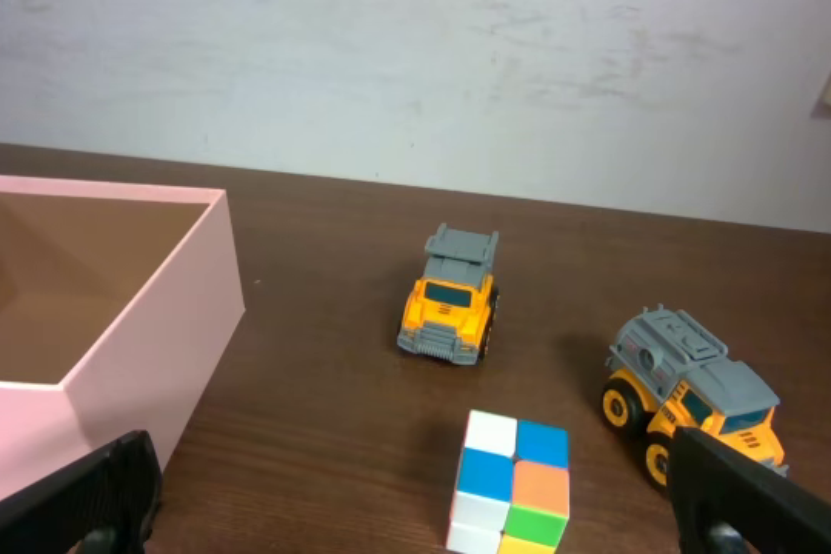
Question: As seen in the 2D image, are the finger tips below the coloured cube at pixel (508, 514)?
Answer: no

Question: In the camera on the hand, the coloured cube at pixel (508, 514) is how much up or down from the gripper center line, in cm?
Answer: 11.7 down

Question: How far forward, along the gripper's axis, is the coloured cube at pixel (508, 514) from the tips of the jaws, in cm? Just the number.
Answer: 8.5

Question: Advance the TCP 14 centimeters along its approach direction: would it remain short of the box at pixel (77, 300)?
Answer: yes

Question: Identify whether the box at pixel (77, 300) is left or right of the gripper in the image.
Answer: left

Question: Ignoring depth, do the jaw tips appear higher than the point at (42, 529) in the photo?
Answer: yes

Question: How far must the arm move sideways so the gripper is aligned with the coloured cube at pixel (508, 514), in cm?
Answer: 4.7 to the right

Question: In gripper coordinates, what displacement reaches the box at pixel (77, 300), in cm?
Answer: 25.8 to the left, 11.1 down and 27.6 forward

